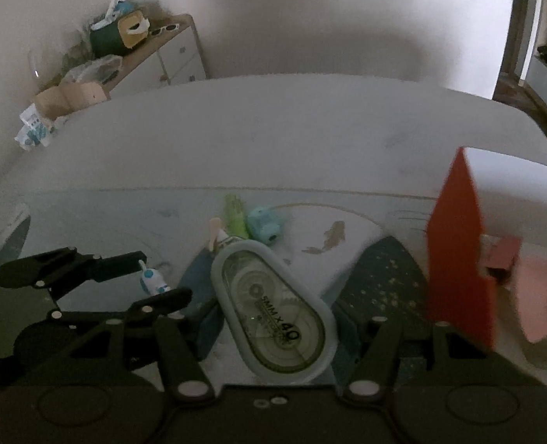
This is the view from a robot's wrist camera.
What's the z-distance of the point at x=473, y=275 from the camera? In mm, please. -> 148
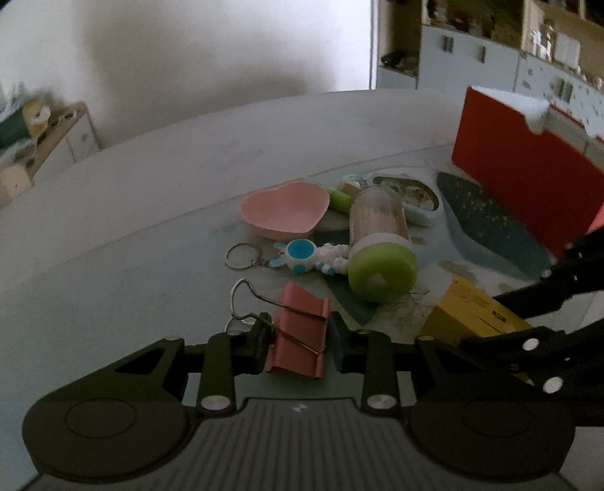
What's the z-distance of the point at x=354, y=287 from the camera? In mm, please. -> 176
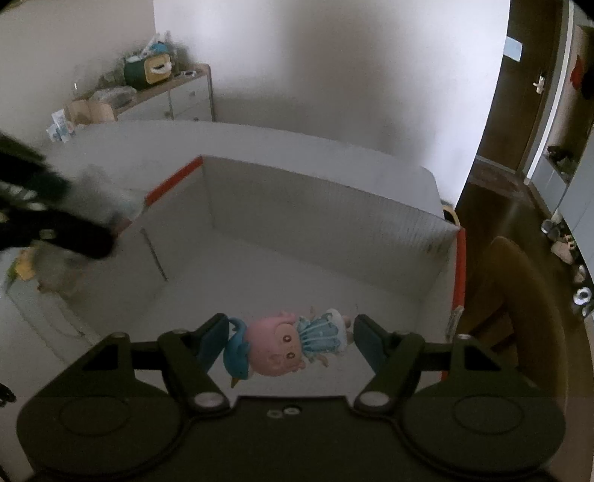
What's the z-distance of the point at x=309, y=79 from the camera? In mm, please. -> 1018
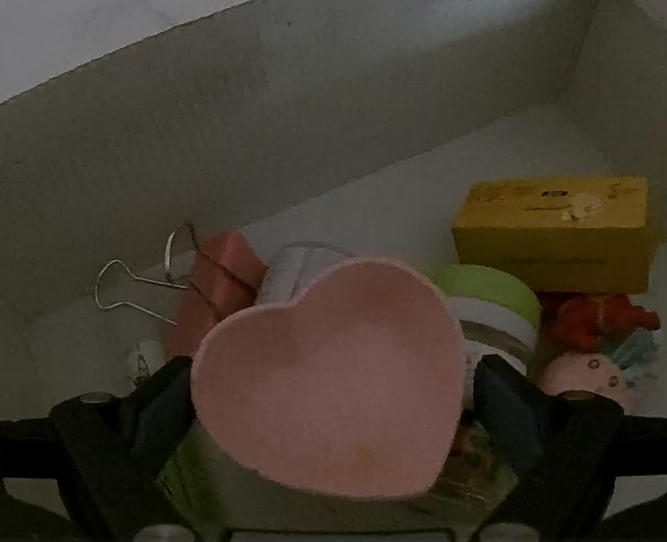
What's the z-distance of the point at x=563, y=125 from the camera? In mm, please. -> 264
